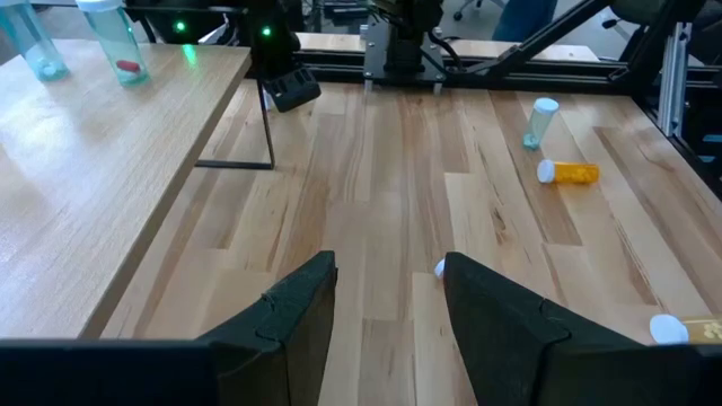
Prompt: Measuring x from the photo's centre, increasing to the left, is the white cap at (x=668, y=331)'s horizontal error negative or positive? Return JSON.
Response: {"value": "negative"}

Prompt: If the arm adds an item to the left end of the row formed by the white cap at (x=668, y=331) and the bottle at (x=119, y=37), which one does it go next to, the bottle at (x=119, y=37) or the white cap at (x=668, y=331)? Return JSON.
Response: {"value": "the bottle"}

Prompt: For someone standing in front of the camera and facing it, is the bottle at (x=119, y=37) to their right or left? Return JSON.
Response: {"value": "right"}

